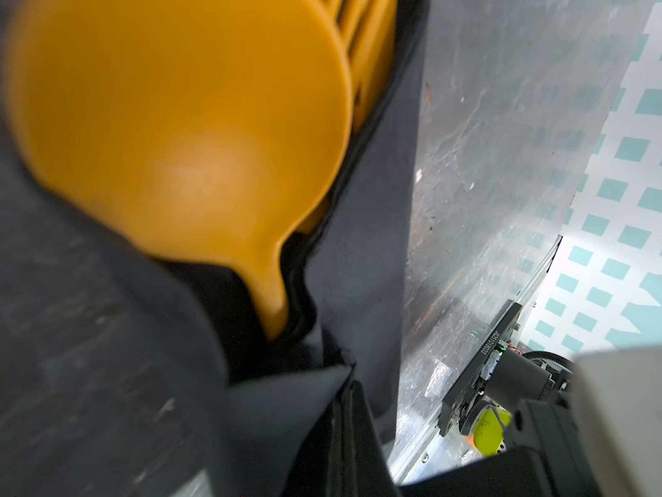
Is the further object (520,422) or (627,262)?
(627,262)

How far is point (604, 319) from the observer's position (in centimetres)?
50.3

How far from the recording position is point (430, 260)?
0.14m

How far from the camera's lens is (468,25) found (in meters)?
0.09

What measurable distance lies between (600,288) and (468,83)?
59.9 cm

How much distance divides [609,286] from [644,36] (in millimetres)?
360

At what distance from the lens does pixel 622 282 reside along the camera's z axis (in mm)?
460

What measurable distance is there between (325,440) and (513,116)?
162 mm

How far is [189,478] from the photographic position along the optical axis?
2.97 inches

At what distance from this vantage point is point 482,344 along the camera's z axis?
1.076 feet

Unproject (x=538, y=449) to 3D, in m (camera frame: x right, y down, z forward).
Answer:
(0.074, 0.067, 0.098)

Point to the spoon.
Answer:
(178,129)

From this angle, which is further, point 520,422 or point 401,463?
point 401,463

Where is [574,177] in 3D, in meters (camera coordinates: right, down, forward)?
(0.333, -0.091, 0.364)

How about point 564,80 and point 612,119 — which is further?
point 612,119

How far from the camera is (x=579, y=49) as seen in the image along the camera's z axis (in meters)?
0.17

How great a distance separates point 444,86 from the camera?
3.58 inches

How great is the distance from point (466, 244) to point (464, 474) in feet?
0.34
